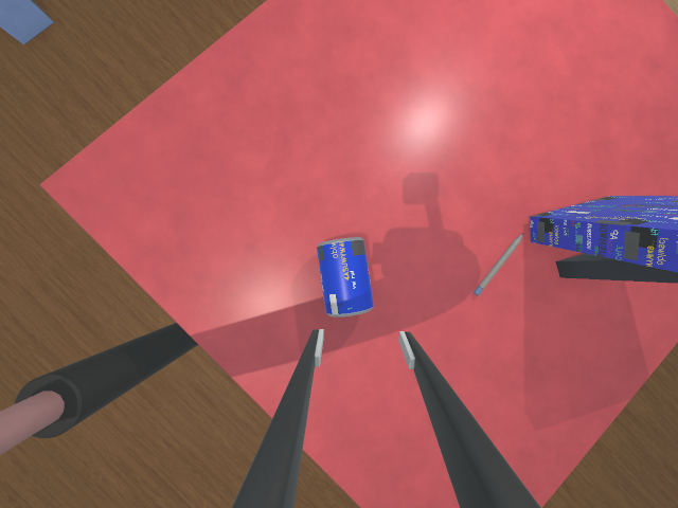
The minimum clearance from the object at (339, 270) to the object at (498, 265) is 0.19 m.
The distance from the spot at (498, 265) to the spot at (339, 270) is 0.29 m.
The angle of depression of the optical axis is 85 deg.
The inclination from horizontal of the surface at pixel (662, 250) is 90 deg.
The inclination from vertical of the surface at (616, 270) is 0 deg.
